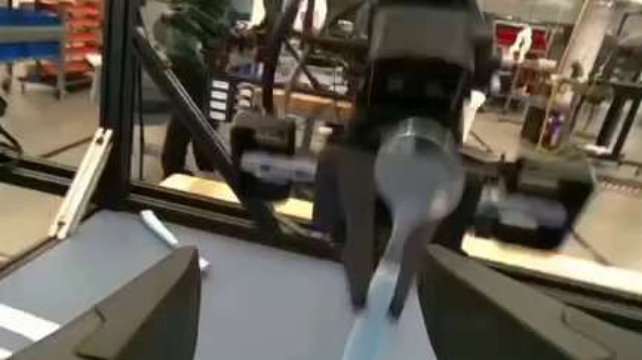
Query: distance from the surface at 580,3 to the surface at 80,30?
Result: 430.1 cm
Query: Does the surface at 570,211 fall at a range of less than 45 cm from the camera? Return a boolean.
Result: true
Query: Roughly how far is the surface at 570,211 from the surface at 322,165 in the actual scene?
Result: 12.4 cm
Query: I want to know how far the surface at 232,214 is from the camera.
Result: 64.0 cm
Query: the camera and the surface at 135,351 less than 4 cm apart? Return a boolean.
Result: false
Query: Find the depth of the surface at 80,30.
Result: 424.5 cm
